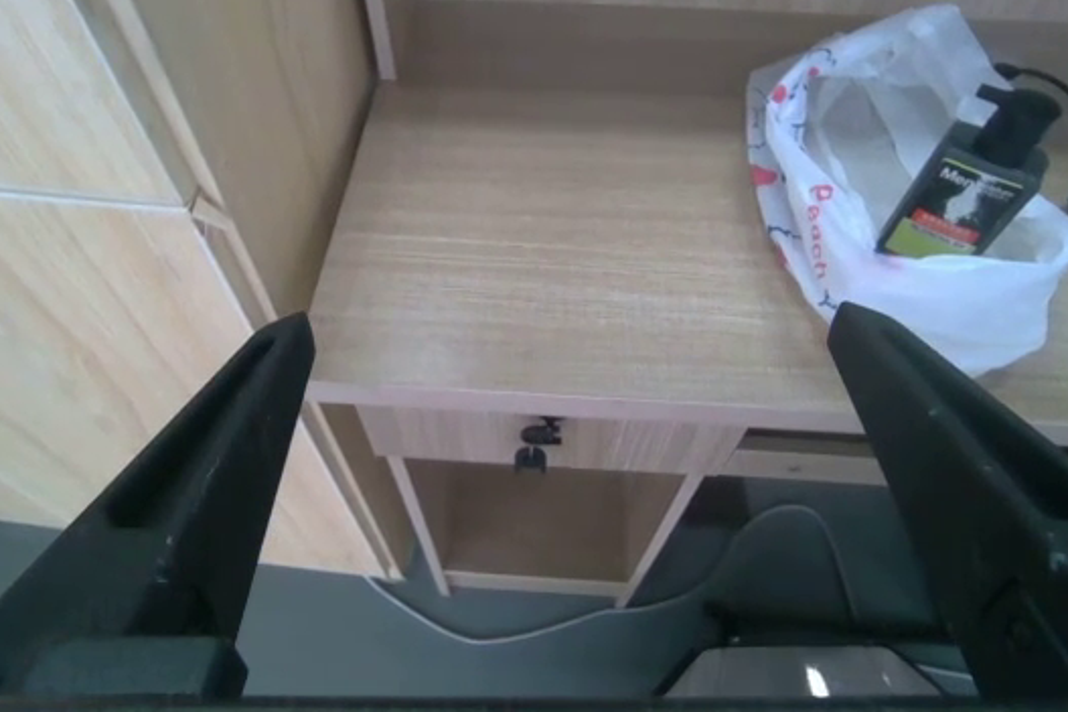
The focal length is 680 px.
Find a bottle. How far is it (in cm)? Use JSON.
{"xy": [977, 183], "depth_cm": 43.0}
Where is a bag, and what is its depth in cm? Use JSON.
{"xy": [856, 106], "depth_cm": 59.2}
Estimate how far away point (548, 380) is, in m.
0.442
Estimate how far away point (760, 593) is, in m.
1.045
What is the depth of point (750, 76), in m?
0.600
